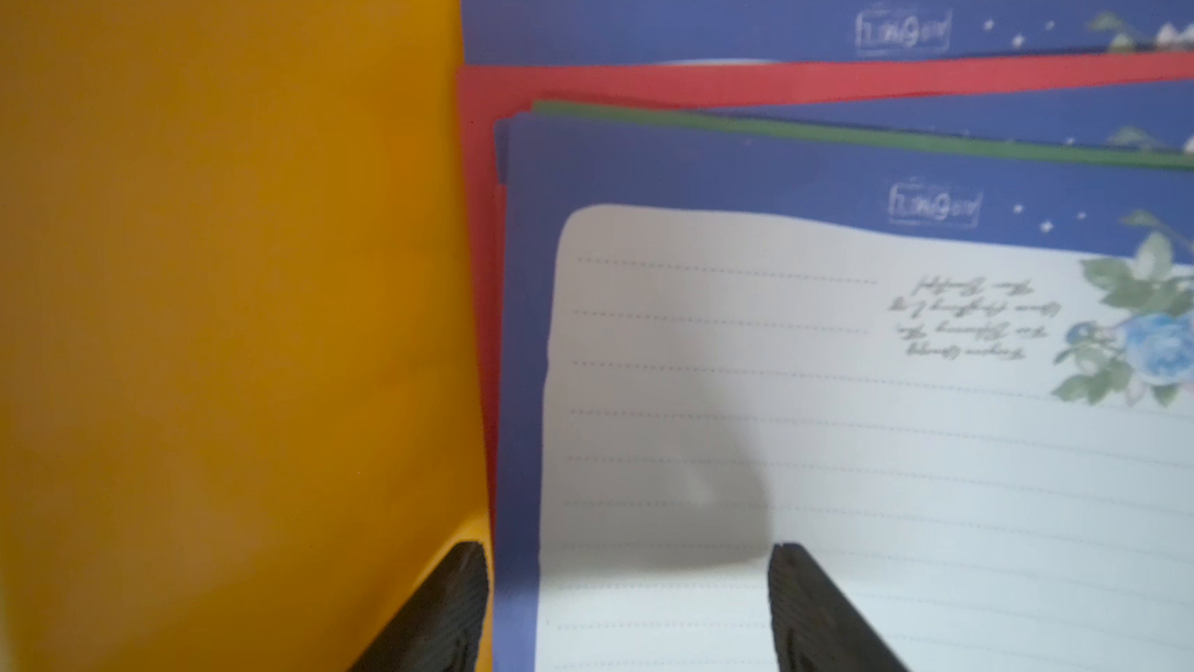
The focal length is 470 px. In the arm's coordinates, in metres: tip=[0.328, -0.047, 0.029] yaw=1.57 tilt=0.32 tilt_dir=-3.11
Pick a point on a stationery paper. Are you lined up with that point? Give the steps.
Stationery paper: at (927, 356)
Going straight down, the gripper lands at: (621, 530)
Error right in the image ≈ 0.061 m
Error up in the image ≈ 0.038 m
Image right, in the arm's axes = (cos(yaw), sin(yaw)) = (cos(1.57), sin(1.57)) = (0.001, 1.000)
Image up, in the arm's axes = (-sin(yaw), cos(yaw)) = (-1.000, 0.001)
Move = error right × image right + error up × image up = 0.061 × (0.001, 1.000) + 0.038 × (-1.000, 0.001) = (-0.038, 0.061) m
Goal = tip + move = (0.328, -0.047) + (-0.038, 0.061) = (0.290, 0.014) m
Distance to move = √((-0.038)² + 0.061²) = 0.072 m
Lined up (within 0.02 m)? 0.072 ≥ 0.02, so no
